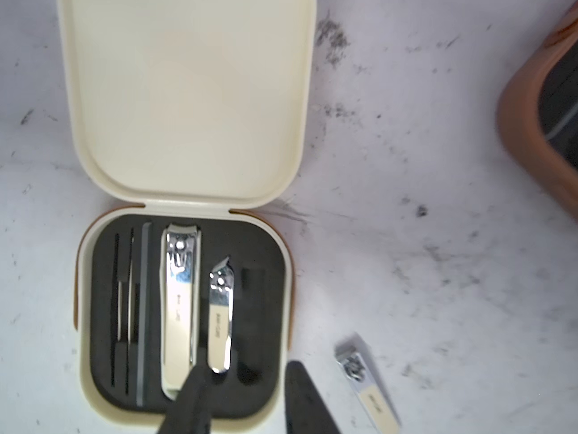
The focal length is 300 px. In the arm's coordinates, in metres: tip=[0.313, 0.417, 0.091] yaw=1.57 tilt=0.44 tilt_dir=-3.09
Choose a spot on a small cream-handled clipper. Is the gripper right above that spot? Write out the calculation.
Small cream-handled clipper: at (221, 277)
Going straight down, the gripper lands at: (249, 312)
Gap right in the picture: about -0.014 m
Gap up in the picture: about 0.017 m
Picture right, in the arm's axes = (cos(yaw), sin(yaw)) = (cos(1.57), sin(1.57)) = (0.001, 1.000)
Picture up, in the arm's axes = (-sin(yaw), cos(yaw)) = (-1.000, 0.001)
Move = gap right * picture right + gap up * picture up = -0.014 * (0.001, 1.000) + 0.017 * (-1.000, 0.001) = (-0.017, -0.014) m
Goal = tip + move = (0.313, 0.417) + (-0.017, -0.014) = (0.296, 0.403) m
Distance to move = sqrt((-0.017)^2 + (-0.014)^2) = 0.022 m
Lined up (within 0.02 m)? 0.022 >= 0.02, so no
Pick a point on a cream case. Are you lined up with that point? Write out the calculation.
Cream case: at (189, 25)
Going straight down, the gripper lands at: (249, 312)
Gap right in the picture: about -0.027 m
Gap up in the picture: about 0.125 m
Picture right, in the arm's axes = (cos(yaw), sin(yaw)) = (cos(1.57), sin(1.57)) = (0.001, 1.000)
Picture up, in the arm's axes = (-sin(yaw), cos(yaw)) = (-1.000, 0.001)
Move = gap right * picture right + gap up * picture up = -0.027 * (0.001, 1.000) + 0.125 * (-1.000, 0.001) = (-0.125, -0.027) m
Goal = tip + move = (0.313, 0.417) + (-0.125, -0.027) = (0.188, 0.390) m
Distance to move = sqrt((-0.125)^2 + (-0.027)^2) = 0.128 m
Lined up (within 0.02 m)? 0.128 >= 0.02, so no
